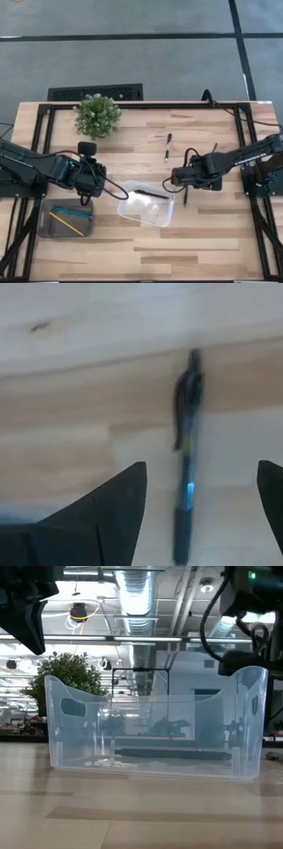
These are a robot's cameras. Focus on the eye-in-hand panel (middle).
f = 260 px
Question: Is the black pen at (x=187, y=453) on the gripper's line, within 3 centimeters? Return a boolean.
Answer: true

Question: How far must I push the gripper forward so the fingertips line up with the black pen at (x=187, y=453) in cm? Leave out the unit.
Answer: 4

